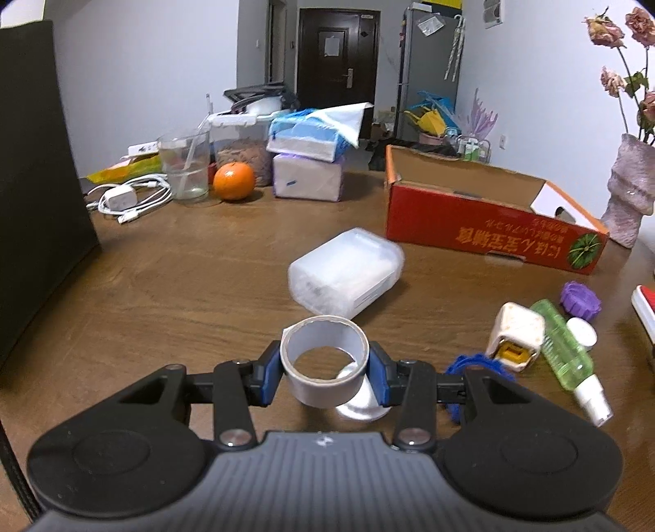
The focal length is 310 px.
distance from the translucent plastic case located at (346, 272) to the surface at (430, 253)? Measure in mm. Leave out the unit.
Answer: 147
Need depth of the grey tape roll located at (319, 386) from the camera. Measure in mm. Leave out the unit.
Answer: 122
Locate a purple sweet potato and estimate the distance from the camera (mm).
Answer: not found
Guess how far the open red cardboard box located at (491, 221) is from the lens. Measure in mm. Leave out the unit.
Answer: 318
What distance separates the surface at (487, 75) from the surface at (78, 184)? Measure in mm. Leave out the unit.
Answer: 2483
